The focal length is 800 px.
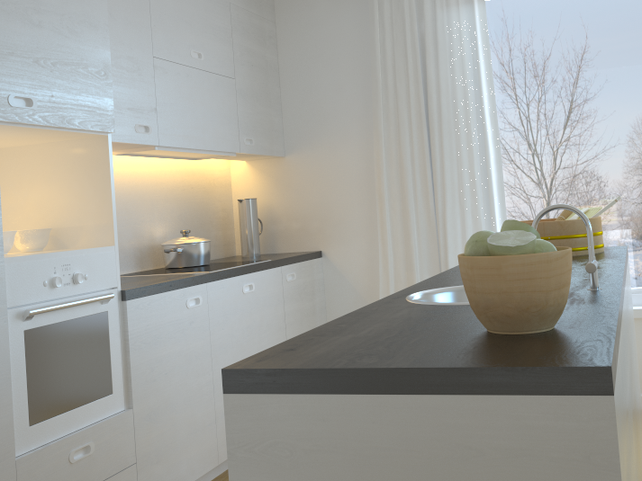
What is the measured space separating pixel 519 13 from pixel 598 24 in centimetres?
45

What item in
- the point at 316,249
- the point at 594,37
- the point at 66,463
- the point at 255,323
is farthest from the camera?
the point at 316,249

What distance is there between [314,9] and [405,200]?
134 centimetres

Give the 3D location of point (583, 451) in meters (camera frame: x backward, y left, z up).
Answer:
(-1.11, -0.36, -0.29)

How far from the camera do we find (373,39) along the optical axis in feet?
15.3

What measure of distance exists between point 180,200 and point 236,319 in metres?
1.00

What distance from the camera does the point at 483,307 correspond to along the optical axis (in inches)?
55.2

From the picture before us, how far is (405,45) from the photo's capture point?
458 centimetres

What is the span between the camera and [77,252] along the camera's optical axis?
9.41 ft

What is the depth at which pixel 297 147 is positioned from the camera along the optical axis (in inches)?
195

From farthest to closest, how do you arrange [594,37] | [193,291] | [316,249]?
[316,249] → [594,37] → [193,291]

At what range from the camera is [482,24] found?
445 centimetres

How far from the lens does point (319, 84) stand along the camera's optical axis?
4875mm

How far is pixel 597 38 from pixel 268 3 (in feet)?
6.52

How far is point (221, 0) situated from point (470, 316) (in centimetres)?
317

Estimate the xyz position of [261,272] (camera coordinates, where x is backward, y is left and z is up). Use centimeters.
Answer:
(-416, 30, -16)

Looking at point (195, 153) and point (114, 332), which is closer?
point (114, 332)

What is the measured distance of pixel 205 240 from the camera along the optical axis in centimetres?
424

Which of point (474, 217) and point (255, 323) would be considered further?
point (474, 217)

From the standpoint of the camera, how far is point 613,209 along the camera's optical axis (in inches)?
172

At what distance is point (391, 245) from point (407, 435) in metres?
3.52

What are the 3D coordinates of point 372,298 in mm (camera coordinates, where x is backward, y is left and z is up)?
(-4832, -310, -350)

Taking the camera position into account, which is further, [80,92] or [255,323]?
[255,323]
